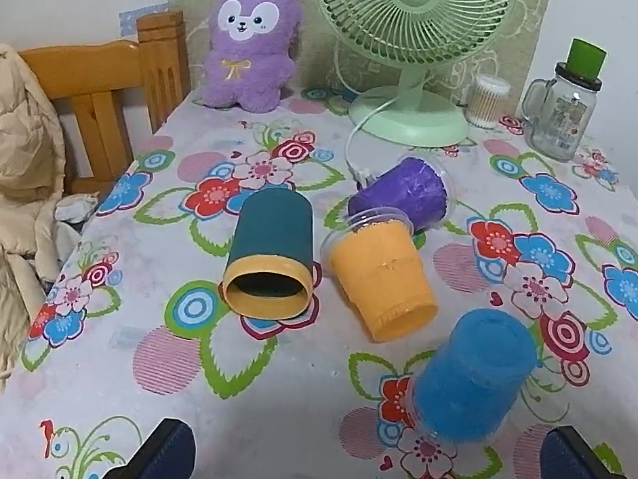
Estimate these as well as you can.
If a pointer landed on the orange cup when it was meant for the green lid, which direction would correct it, right or left? -> Right
Rotate the picture 90 degrees anticlockwise: which edge, bottom or top, is the green lid now closer to? -> Top
Someone says the green lid is farther from the camera than the orange cup. Are they right? -> Yes
